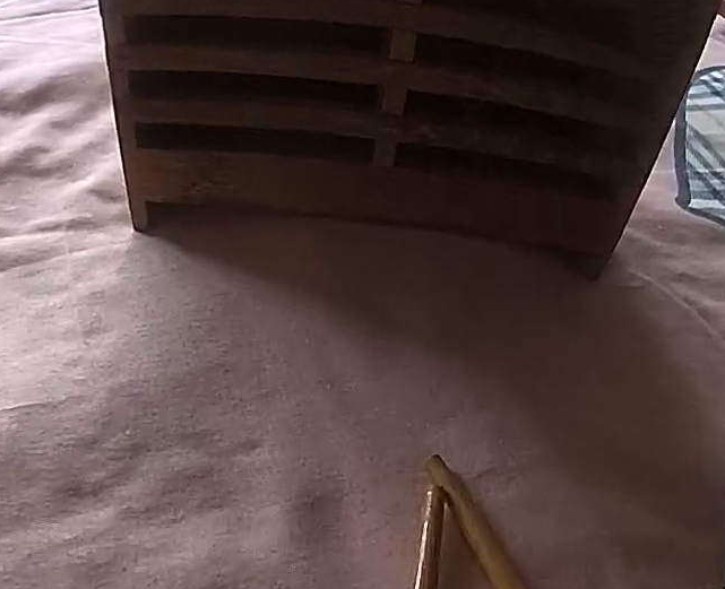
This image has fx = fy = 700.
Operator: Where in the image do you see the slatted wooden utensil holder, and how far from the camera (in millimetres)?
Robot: column 397, row 43, 156 mm
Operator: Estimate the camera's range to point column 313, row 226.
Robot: about 194 mm
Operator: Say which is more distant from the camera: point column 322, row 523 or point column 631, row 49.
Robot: point column 631, row 49
